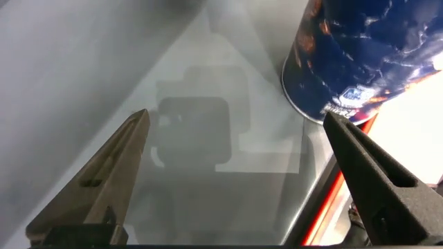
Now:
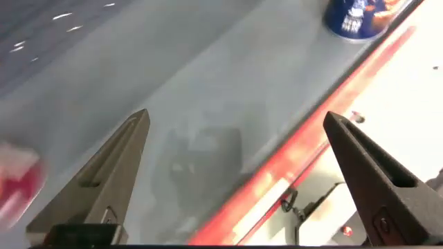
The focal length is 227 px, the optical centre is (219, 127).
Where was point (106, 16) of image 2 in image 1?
out of view
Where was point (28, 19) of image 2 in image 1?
out of view
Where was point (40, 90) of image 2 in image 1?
out of view
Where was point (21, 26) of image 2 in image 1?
out of view
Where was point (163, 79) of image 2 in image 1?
[40, 188]
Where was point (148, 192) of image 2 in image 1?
out of view
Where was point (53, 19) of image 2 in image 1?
out of view
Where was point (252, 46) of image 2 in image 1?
[183, 105]
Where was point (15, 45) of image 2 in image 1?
out of view
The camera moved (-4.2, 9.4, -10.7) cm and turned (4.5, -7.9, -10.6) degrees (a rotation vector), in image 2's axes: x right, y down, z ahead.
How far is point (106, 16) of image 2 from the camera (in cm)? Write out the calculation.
Same point in image 1: out of view, so can't triangulate
Estimated depth ≈ 33.6 cm
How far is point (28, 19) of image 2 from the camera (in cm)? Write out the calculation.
Same point in image 1: out of view, so can't triangulate
Estimated depth ≈ 28.4 cm
